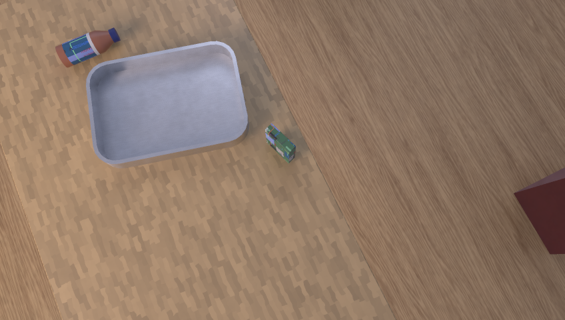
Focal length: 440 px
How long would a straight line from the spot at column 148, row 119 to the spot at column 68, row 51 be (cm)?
around 21.9 cm
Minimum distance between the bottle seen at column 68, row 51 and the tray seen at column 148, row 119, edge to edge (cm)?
around 3.6 cm
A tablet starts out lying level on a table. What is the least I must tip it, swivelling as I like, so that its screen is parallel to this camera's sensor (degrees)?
around 13 deg
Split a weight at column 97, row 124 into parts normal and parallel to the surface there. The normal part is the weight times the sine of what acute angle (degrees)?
around 1 deg
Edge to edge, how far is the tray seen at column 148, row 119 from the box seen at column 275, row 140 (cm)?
around 4.5 cm
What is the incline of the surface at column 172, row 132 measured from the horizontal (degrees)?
around 0 deg
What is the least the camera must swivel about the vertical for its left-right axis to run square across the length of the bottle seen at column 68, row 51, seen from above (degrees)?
around 65 deg
